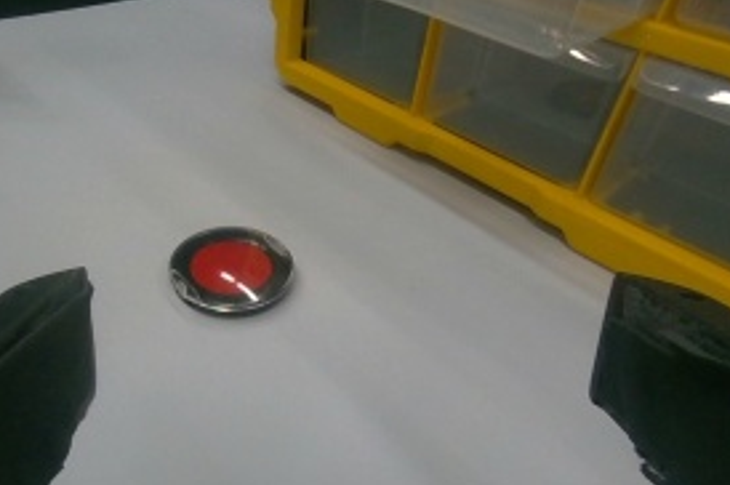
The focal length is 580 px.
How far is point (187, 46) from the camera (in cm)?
53.7
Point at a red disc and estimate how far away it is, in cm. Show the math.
Pixel: (233, 265)
Edge pixels: (190, 267), (273, 267)
Size in pixels = 273 - 190 = 83 px
Real size ≈ 4.0 cm
Depth = focal length · real size / size in pixels = 580 · 4.0 / 83 = 28.0 cm
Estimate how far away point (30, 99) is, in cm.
43.4
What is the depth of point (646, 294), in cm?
7.5
